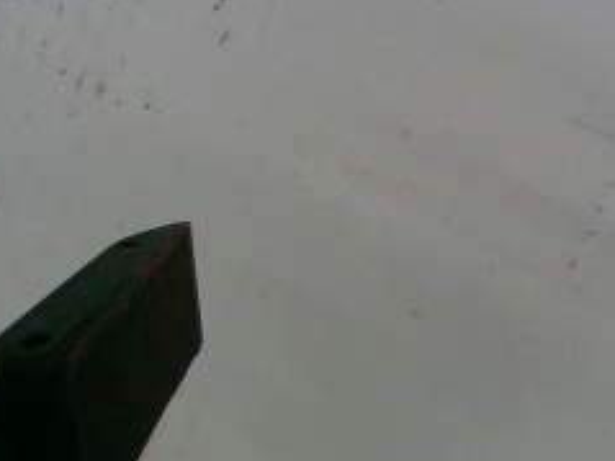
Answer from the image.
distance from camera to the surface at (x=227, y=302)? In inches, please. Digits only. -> 9.2
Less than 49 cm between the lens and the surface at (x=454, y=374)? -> yes
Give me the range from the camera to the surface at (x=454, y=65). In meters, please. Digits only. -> 0.203
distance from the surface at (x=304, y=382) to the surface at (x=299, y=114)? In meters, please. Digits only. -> 0.106
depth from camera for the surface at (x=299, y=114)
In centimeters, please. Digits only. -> 22.2
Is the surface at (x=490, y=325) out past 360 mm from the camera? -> no
